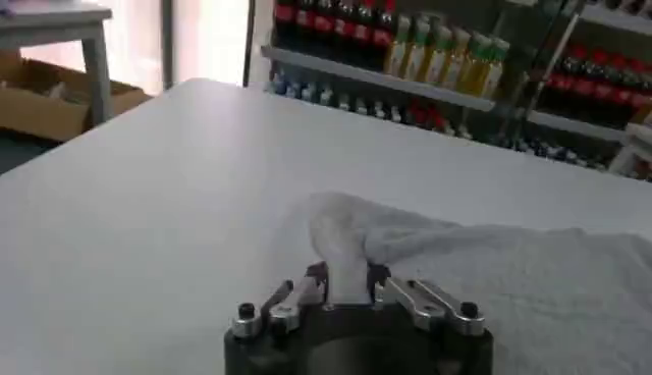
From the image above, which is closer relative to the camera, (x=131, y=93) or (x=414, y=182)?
(x=414, y=182)

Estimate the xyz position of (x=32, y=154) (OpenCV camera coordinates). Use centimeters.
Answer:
(-136.8, -17.4, 154.7)

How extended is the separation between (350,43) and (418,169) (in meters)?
0.950

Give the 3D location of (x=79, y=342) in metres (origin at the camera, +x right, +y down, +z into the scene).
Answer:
(-0.118, 0.072, 0.160)

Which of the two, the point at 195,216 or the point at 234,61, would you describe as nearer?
the point at 195,216

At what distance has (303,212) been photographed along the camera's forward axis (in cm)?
28.9

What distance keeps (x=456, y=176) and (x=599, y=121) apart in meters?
1.236

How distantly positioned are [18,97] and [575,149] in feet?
8.225

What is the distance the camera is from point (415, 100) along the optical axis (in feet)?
4.830

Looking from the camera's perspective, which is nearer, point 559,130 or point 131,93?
point 559,130

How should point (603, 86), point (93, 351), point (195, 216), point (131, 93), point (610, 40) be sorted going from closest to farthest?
point (93, 351) → point (195, 216) → point (603, 86) → point (610, 40) → point (131, 93)

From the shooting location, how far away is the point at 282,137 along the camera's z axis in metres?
0.413

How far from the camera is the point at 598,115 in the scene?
4.222ft

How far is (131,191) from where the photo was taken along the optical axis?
265mm

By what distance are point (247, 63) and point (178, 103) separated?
0.812 metres

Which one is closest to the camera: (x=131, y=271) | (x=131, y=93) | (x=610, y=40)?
(x=131, y=271)

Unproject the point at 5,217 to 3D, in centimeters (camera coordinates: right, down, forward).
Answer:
(-20.6, 1.7, 21.5)

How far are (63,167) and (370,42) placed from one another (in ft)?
3.687

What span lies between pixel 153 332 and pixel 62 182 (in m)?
0.161

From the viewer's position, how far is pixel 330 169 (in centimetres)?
36.6

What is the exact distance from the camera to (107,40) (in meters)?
1.891

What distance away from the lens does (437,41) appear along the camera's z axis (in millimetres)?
1191

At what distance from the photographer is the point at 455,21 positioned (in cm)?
143.5
